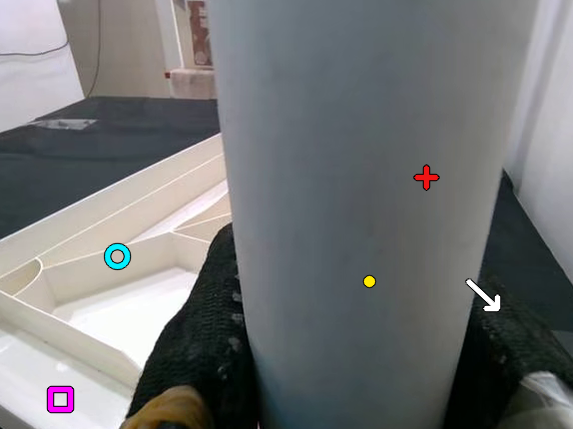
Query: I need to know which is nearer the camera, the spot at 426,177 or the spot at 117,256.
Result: The spot at 426,177 is closer.
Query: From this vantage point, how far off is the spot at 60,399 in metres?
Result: 0.213 m, roughly.
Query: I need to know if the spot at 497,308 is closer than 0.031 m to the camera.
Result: No
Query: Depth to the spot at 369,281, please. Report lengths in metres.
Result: I'd estimate 0.051 m.
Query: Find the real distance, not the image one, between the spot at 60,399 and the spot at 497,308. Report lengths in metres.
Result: Straight line: 0.229 m.
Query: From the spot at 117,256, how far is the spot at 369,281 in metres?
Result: About 0.286 m, straight-line.
